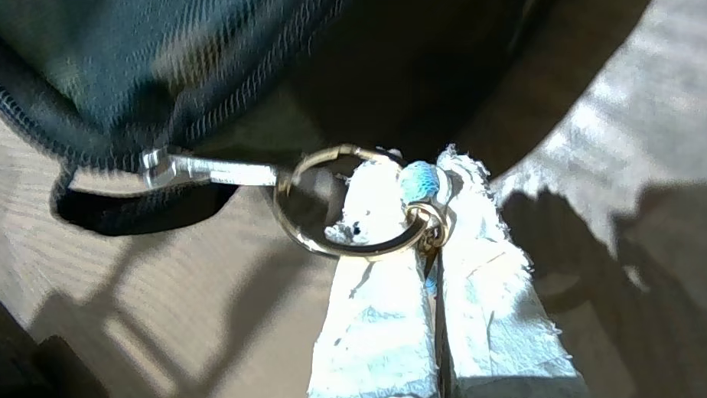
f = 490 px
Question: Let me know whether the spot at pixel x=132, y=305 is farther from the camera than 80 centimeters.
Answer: No

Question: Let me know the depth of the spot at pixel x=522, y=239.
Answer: 23.6 centimeters

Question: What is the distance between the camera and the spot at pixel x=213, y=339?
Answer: 31.9 centimeters

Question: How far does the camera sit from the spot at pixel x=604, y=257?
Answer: 22.4 centimeters

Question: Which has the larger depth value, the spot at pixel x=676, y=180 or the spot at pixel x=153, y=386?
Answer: The spot at pixel x=153, y=386

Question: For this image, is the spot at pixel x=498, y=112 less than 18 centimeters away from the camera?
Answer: No

